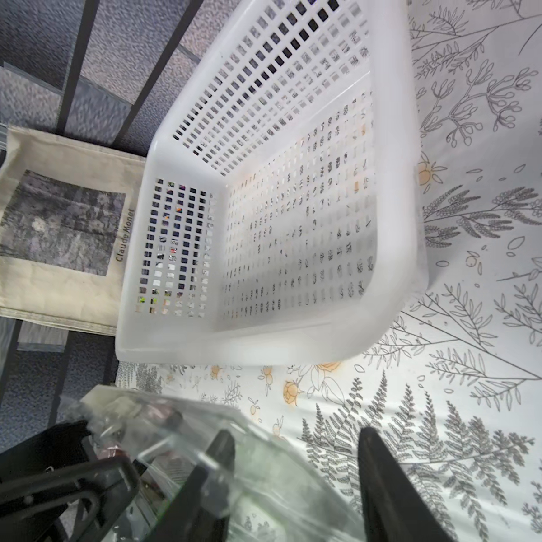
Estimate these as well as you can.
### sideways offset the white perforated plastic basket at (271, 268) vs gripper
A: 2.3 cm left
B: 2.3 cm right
A: 2.3 cm left

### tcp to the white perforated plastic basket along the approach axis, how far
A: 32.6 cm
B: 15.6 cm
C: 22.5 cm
C: 22.5 cm

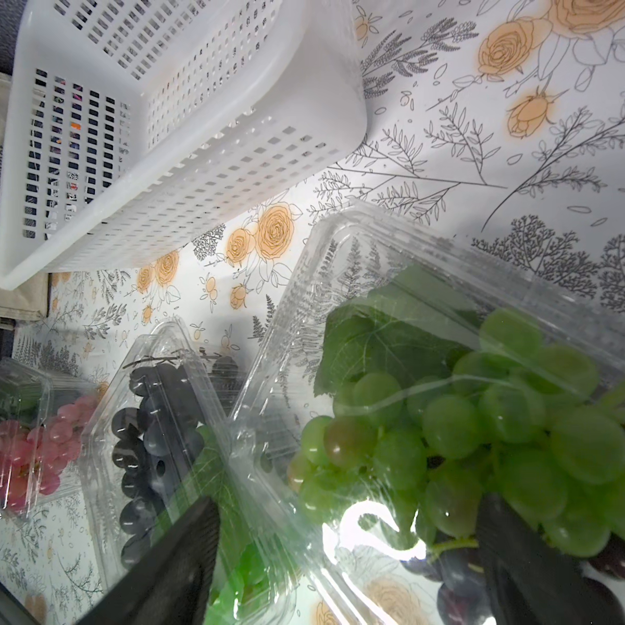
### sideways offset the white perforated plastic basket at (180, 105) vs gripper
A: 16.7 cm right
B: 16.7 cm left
B: 16.7 cm left

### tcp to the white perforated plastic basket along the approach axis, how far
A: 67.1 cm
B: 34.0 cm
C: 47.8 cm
B: 34.0 cm

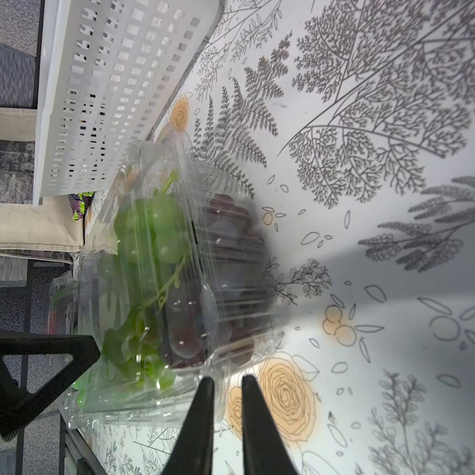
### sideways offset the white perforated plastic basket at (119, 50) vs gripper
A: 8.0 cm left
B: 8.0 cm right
A: 8.0 cm left

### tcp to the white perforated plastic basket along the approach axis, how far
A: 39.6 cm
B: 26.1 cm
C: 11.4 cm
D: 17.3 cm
D: 17.3 cm

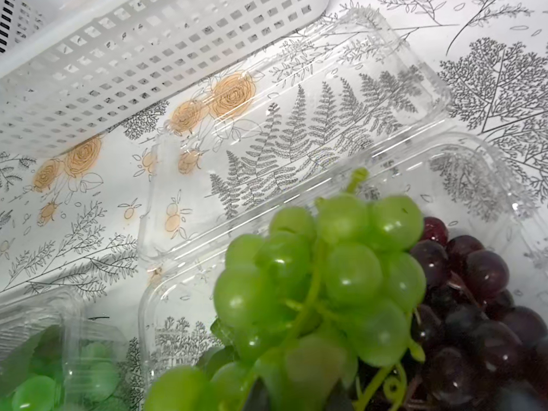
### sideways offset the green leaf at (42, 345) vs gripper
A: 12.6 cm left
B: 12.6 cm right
A: 12.6 cm left

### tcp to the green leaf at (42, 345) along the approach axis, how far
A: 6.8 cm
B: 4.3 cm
A: 6.8 cm

